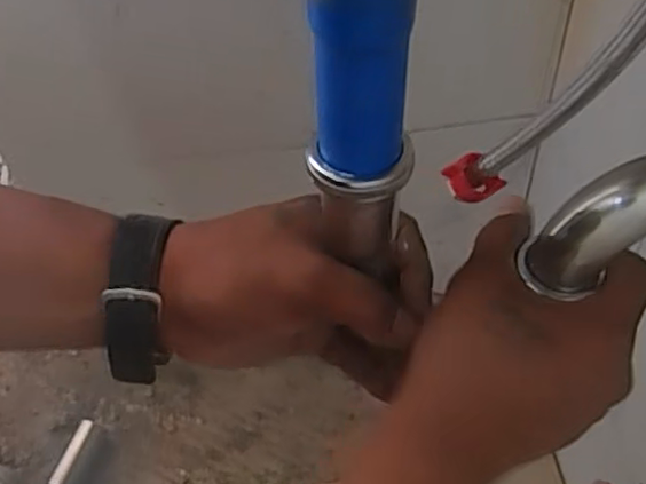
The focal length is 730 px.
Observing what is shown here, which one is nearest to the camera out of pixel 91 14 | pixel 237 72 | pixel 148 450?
pixel 91 14

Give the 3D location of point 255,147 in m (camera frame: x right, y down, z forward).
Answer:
(-0.050, -0.071, 0.567)

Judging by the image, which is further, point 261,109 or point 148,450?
point 148,450

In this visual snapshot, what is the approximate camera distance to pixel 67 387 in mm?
778

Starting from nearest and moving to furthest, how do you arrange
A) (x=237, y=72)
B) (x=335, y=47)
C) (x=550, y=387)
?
1. (x=335, y=47)
2. (x=550, y=387)
3. (x=237, y=72)

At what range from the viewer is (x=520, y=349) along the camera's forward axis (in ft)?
0.943

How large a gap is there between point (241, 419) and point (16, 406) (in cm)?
23.4

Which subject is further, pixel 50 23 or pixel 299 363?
pixel 299 363

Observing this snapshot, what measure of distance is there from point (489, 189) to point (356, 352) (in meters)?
0.131

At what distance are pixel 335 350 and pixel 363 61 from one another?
169mm

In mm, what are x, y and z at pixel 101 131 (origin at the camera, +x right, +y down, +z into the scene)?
(-157, -78, 541)

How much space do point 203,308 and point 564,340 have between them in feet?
0.486

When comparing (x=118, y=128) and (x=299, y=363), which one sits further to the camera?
(x=299, y=363)

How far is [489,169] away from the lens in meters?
0.413

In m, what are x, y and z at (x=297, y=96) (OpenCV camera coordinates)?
(-0.018, -0.103, 0.534)

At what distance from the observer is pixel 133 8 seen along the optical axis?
1.532 feet

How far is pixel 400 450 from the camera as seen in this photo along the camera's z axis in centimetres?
28.5

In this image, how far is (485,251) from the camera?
32.7 cm

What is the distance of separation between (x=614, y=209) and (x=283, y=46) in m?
0.277

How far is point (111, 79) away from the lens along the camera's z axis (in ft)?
1.671

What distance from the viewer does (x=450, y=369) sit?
0.963 ft

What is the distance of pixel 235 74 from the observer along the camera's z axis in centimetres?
51.8

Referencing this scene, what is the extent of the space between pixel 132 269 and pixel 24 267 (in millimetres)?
41
